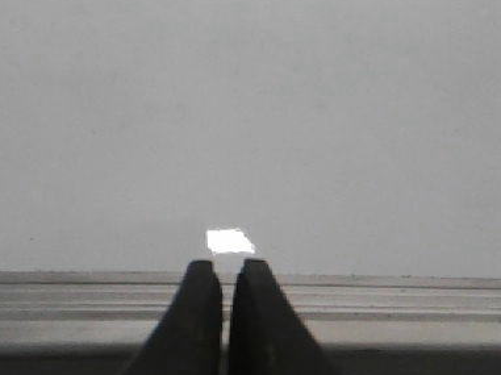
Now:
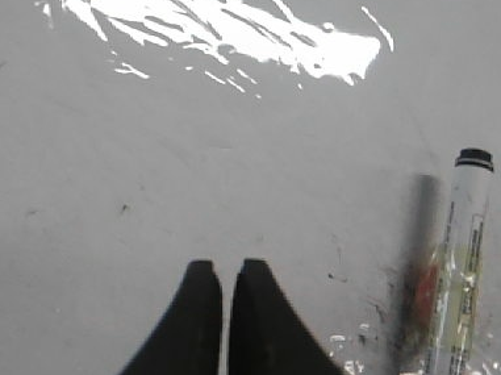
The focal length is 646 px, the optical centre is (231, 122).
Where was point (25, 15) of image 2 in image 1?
out of view
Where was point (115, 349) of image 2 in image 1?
[374, 109]
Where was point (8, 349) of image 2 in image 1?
[254, 115]
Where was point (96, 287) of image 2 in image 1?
[340, 40]
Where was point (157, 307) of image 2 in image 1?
[416, 58]
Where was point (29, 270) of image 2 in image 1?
[260, 27]
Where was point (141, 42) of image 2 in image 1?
out of view
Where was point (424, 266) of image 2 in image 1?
out of view
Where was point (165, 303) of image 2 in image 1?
[425, 53]
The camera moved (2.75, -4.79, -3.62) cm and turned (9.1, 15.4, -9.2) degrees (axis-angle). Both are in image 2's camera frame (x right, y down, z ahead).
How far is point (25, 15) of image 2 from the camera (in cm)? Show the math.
Match in image 1: out of view, so can't triangulate
Depth by eye ≈ 22.4 cm
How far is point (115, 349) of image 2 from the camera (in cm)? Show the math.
Match in image 1: (374, 109)
Lens distortion: small
Corrected for the turn = (374, 109) rotated by (-9.1, -15.4, 9.2) degrees = (191, 220)
Shift in y = 220 - 349 = -129 px
Pixels from centre = 220 - 122 = 98 px
Depth = (focal length * move down - pixels from centre * move ahead) / shift = (646 * (-4.79) - 98 * (-3.62)) / (-129) = (-3094.34 - (-354.76)) / (-129) = -2739.58 / (-129) = 21.2 cm
